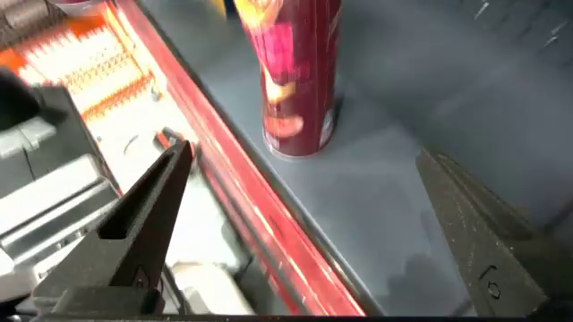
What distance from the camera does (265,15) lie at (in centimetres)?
14.3

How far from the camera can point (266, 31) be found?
0.499 feet

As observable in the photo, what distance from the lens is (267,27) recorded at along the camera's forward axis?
0.491 feet

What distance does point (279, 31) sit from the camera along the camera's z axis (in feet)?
0.49
